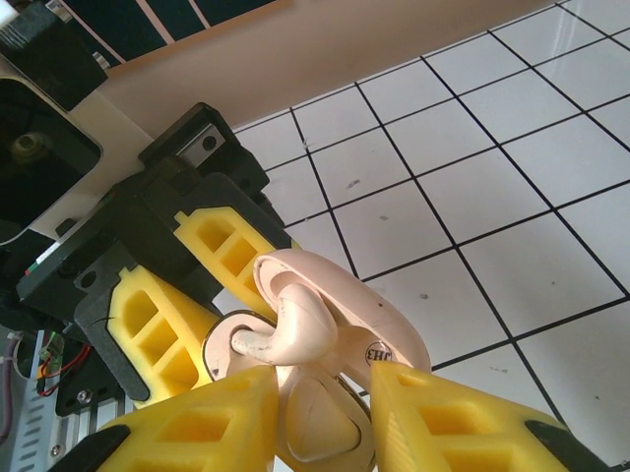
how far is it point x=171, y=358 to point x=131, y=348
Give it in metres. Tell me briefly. Roughly 0.013 metres.
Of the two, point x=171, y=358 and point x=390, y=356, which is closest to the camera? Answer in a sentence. I'd say point x=390, y=356.
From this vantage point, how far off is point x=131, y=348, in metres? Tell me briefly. About 0.114 metres.
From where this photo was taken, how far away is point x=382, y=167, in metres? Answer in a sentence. It's 0.456 metres away.
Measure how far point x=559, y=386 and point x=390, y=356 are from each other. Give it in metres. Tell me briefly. About 0.276 metres.
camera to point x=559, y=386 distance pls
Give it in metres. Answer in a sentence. The camera is 0.291 metres from point x=559, y=386.
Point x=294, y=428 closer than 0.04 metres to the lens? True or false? False
